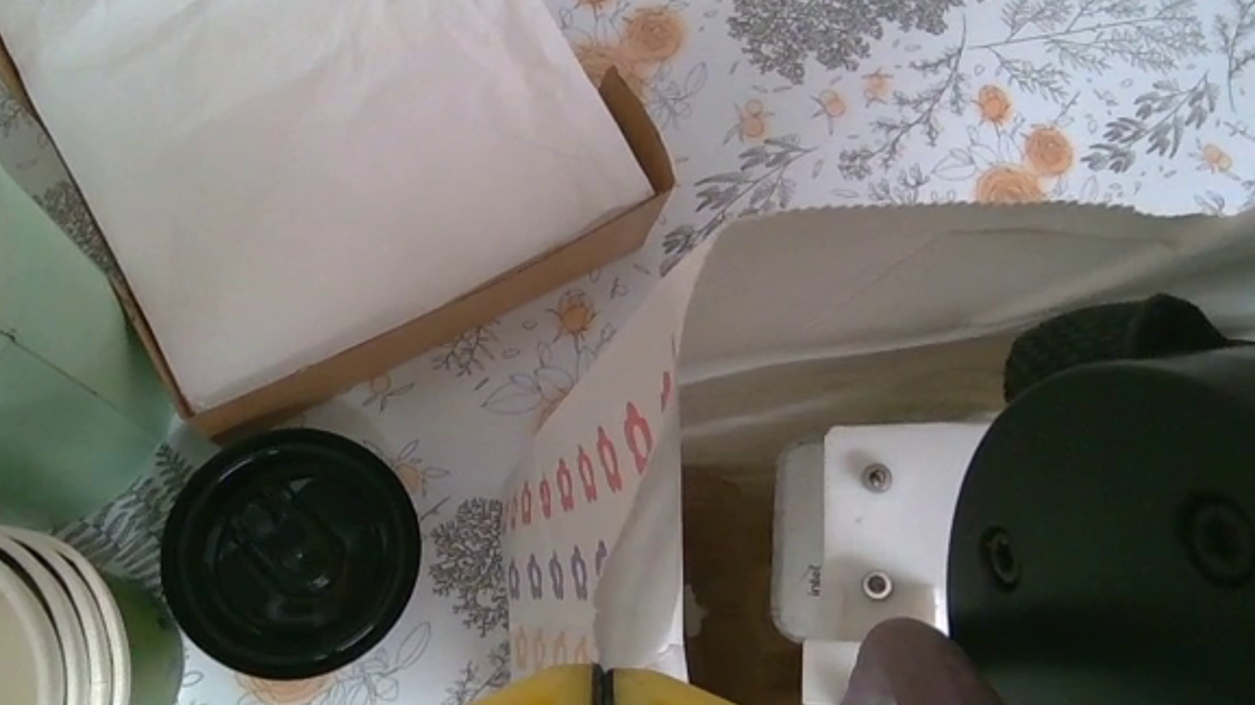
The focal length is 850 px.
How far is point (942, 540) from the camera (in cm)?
15.5
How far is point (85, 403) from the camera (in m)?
0.265
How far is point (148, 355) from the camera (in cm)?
31.1
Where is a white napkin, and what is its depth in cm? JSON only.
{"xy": [320, 107], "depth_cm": 33.8}
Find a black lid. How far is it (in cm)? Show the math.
Position in the image: (290, 536)
Opposite edges: (235, 666), (348, 440)
Apparent span = √((348 − 235)² + (666 − 440)²) = 253 px
Actual span ≈ 8.8 cm
Depth = focal length × actual span / apparent span = 850 × 8.8 / 253 = 29.6 cm
